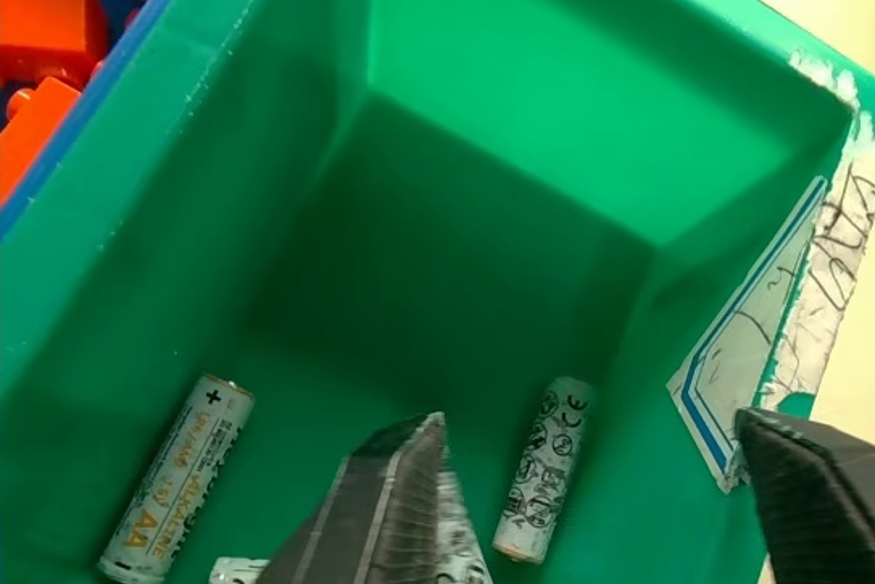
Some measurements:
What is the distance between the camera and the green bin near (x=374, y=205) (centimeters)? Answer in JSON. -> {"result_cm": 19.3}
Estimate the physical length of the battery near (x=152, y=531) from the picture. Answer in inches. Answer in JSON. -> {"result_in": 2.0}
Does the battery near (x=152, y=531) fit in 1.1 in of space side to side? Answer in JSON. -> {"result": true}
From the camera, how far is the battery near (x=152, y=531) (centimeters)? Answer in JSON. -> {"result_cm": 14.7}
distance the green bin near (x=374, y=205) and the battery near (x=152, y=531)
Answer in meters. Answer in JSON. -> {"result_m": 0.108}
